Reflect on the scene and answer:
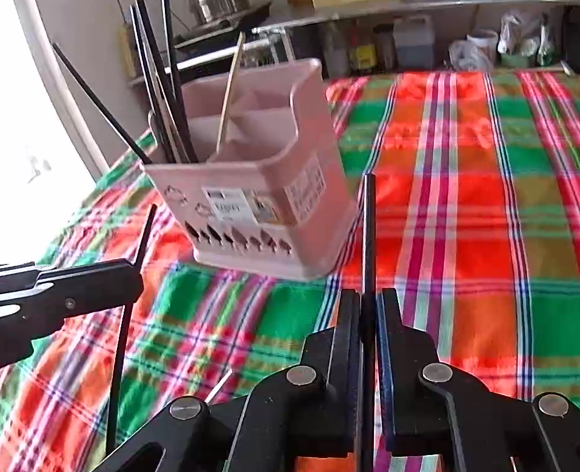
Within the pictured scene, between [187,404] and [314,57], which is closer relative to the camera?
[187,404]

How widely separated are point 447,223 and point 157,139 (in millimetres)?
262

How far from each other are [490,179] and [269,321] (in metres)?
0.232

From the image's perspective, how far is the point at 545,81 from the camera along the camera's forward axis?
40.6 centimetres

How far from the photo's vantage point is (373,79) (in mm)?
544

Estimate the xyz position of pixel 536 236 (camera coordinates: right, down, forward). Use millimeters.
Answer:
(187, 4, 240)

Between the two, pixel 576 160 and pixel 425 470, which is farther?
pixel 576 160

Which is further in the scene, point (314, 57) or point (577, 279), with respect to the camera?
point (314, 57)

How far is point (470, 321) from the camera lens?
21.7 centimetres

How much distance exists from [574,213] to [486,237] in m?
0.084

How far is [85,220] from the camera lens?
0.503m

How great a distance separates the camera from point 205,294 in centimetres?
31.9

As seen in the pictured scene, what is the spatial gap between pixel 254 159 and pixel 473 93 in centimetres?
33.2

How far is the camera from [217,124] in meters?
0.286

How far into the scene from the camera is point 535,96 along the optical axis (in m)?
0.381

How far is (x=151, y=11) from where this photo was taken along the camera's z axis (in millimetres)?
1427

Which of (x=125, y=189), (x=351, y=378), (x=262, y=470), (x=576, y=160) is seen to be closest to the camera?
(x=262, y=470)

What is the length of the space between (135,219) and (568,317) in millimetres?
464

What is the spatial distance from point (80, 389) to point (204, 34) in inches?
50.40

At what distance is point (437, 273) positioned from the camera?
0.254m

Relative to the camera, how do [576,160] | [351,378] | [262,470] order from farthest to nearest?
[576,160]
[351,378]
[262,470]

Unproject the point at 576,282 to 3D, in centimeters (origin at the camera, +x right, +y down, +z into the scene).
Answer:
(19.4, 3.7, 20.0)

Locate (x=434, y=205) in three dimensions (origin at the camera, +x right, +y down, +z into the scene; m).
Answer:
(0.124, -0.025, 0.304)
